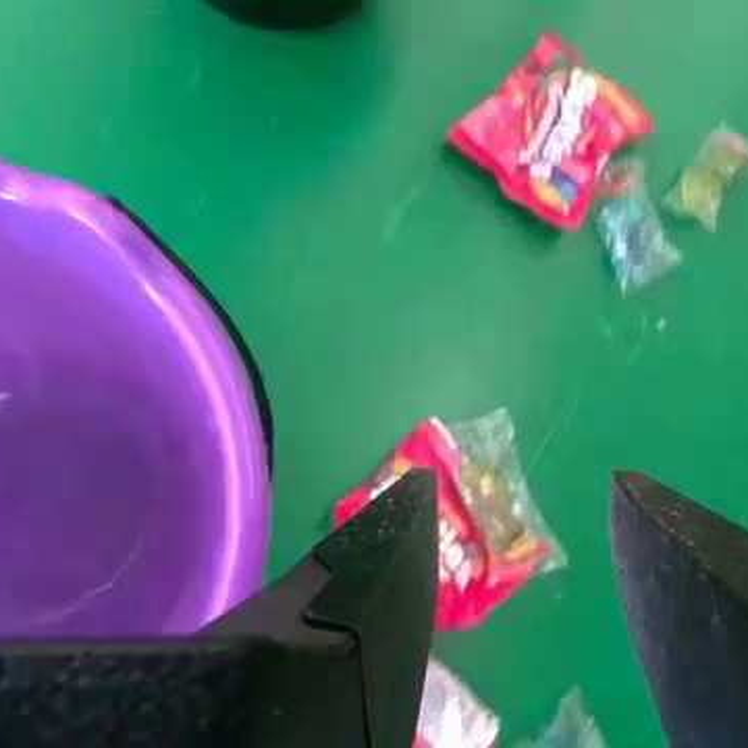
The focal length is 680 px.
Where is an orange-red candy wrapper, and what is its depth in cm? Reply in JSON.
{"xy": [541, 134], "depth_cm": 33.6}
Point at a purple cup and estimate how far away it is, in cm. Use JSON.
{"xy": [34, 497], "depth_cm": 25.4}
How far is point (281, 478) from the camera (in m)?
0.287
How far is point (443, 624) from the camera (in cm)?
28.7
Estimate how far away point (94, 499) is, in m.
0.259
